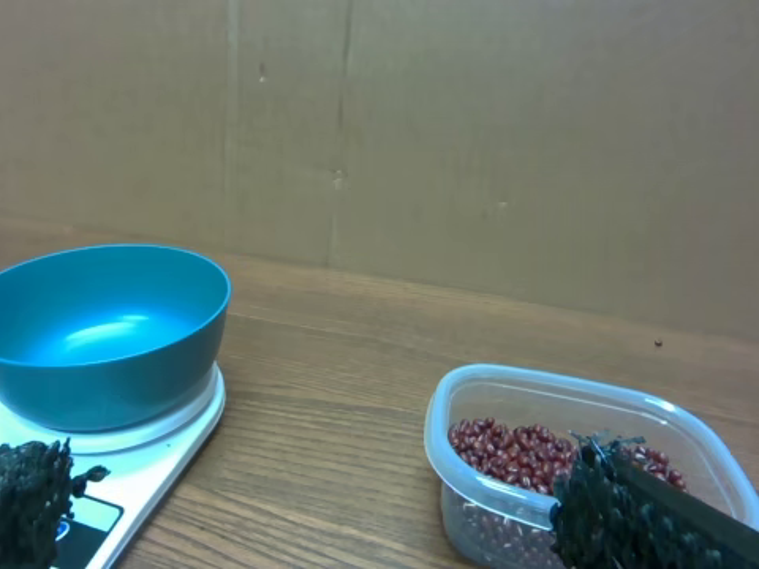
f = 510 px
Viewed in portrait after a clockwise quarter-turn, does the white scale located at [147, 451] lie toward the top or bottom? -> top
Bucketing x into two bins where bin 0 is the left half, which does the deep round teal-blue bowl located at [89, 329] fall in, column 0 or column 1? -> column 0
